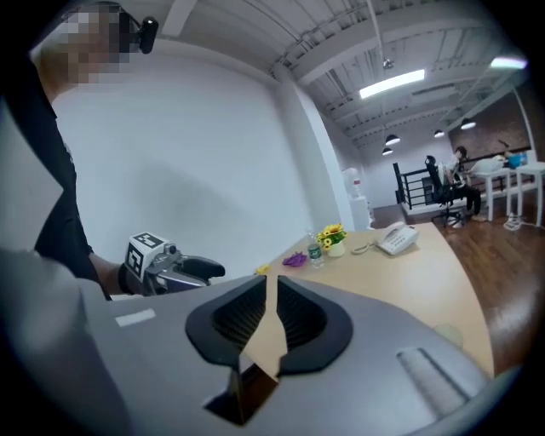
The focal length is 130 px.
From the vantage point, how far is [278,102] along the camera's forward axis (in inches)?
50.70

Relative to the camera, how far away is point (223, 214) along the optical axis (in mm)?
718

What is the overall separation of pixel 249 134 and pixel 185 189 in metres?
0.670

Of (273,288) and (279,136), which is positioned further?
(279,136)

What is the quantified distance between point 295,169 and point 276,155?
280 millimetres

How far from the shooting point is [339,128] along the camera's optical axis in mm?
3469

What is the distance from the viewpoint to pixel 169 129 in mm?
535

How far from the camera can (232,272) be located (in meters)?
0.693

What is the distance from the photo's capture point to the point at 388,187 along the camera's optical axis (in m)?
3.974

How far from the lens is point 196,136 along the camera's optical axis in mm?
645

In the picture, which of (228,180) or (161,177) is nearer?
(161,177)

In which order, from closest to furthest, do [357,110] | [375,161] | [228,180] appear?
[228,180] < [357,110] < [375,161]

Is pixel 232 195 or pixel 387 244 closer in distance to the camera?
pixel 387 244

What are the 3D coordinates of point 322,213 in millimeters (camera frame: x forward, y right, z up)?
(1360, 541, 10)

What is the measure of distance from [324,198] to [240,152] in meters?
0.954

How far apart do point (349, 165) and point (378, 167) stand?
204.6 centimetres

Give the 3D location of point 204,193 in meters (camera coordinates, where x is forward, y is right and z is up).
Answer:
(0.660, -0.379, 0.114)

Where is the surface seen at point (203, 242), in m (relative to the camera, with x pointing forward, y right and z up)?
(0.621, -0.364, -0.148)

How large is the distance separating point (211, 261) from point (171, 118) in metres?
0.867

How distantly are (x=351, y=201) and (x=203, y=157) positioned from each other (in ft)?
6.226

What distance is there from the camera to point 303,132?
1.253 m

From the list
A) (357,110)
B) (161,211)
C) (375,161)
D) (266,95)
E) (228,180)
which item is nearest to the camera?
(161,211)

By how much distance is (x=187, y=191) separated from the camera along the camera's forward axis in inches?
23.50
